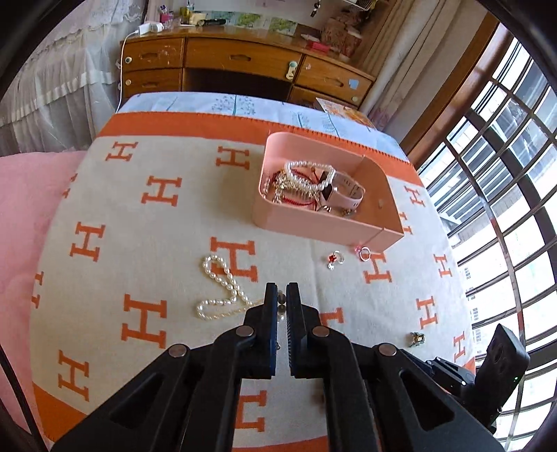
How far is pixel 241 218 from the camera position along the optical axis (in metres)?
0.233

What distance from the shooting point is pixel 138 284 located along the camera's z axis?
0.552 feet

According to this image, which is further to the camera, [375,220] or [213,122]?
[213,122]

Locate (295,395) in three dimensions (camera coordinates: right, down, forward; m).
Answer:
(0.017, 0.146, 0.157)

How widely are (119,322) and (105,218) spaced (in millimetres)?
119

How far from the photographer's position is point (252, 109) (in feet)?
1.179

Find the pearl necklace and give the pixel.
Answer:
(233, 292)

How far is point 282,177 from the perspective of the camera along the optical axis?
25.7 cm

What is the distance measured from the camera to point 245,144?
0.974ft

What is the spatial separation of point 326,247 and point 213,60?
0.907m

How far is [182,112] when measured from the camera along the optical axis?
30.5cm

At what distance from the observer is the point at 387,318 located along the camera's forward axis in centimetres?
21.8

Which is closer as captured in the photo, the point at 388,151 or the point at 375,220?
the point at 375,220

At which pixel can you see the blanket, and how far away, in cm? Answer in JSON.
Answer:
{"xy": [157, 243], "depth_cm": 19.3}

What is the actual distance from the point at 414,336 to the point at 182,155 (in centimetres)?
38.5

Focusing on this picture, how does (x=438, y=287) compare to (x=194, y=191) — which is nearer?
(x=194, y=191)

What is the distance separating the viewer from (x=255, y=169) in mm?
276

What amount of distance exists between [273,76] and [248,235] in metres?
0.846

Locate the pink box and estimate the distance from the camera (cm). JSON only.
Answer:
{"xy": [324, 223], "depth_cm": 21.6}

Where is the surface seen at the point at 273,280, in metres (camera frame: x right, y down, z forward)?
(-0.003, 0.044, 0.208)
